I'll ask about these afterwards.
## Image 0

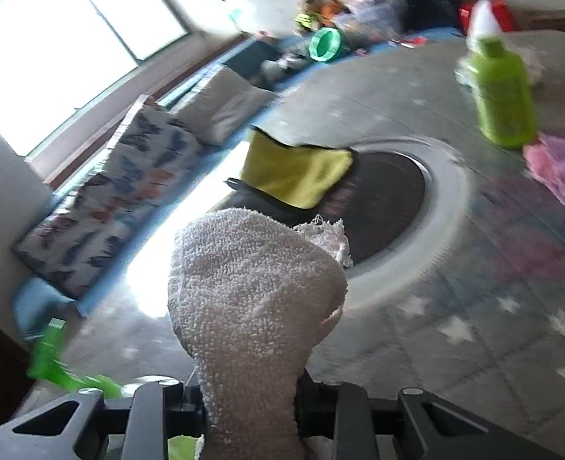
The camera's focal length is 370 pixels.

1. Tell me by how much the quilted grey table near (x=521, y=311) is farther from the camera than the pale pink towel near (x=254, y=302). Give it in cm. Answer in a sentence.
Along the optical axis, the quilted grey table near (x=521, y=311) is offset behind the pale pink towel near (x=254, y=302) by 9.6 centimeters.
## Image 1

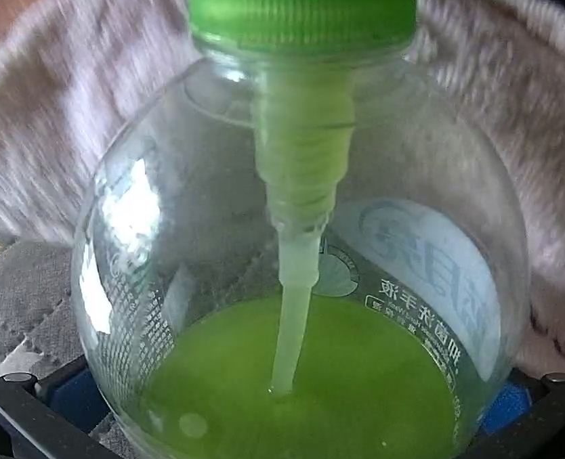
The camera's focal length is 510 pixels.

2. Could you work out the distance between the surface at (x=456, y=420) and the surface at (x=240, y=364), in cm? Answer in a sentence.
Measured in 3D, the distance from the surface at (x=456, y=420) to the surface at (x=240, y=364) is 4.3 centimeters.
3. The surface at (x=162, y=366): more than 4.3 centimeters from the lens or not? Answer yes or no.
yes
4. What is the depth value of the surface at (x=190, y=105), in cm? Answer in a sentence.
The depth of the surface at (x=190, y=105) is 8.4 centimeters.
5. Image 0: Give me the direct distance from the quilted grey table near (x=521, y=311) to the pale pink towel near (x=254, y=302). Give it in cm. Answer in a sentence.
The actual distance between the quilted grey table near (x=521, y=311) and the pale pink towel near (x=254, y=302) is close to 20.0 centimeters.
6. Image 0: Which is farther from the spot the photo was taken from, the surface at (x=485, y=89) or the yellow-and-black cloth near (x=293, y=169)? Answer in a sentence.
Of the surface at (x=485, y=89) and the yellow-and-black cloth near (x=293, y=169), the one farther from the camera is the yellow-and-black cloth near (x=293, y=169).
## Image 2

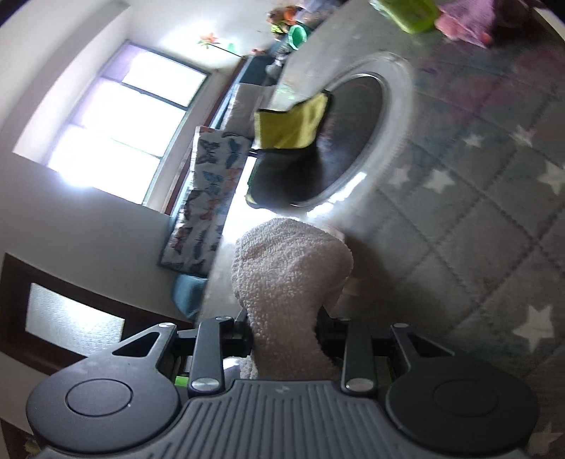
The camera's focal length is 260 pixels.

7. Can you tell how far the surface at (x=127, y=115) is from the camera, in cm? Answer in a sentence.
From the viewpoint of this photo, the surface at (x=127, y=115) is 235.1 centimeters away.
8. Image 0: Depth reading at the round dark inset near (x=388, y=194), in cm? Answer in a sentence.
The round dark inset near (x=388, y=194) is at a depth of 37.0 centimeters.
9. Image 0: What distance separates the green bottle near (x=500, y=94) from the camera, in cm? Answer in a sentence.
Judging by eye, the green bottle near (x=500, y=94) is 30.8 centimeters from the camera.
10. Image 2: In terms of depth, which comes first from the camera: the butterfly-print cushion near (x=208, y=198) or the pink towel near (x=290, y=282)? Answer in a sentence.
Between the butterfly-print cushion near (x=208, y=198) and the pink towel near (x=290, y=282), the lens is nearest to the pink towel.
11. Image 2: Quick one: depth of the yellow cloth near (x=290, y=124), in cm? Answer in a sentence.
The camera sees the yellow cloth near (x=290, y=124) at a depth of 47.4 centimeters.
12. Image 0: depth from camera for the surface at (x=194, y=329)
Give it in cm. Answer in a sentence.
The distance between the lens and the surface at (x=194, y=329) is 10.6 centimeters.
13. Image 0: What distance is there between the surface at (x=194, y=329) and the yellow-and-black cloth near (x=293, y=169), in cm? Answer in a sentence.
The straight-line distance between the surface at (x=194, y=329) and the yellow-and-black cloth near (x=293, y=169) is 39.6 centimeters.
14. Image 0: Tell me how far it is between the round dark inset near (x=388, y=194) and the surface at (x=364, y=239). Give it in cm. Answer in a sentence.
The direct distance between the round dark inset near (x=388, y=194) and the surface at (x=364, y=239) works out to 6.7 centimeters.
